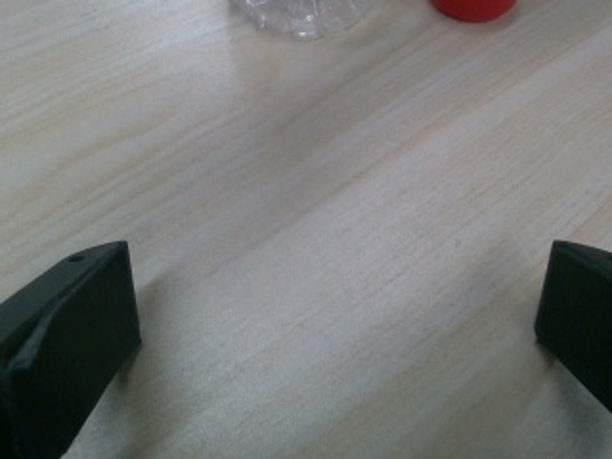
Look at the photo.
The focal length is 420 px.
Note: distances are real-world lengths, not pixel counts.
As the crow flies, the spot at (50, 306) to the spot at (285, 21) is 0.12 metres.
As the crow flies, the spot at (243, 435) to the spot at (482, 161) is 0.09 metres.
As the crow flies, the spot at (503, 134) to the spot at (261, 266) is 0.08 metres.
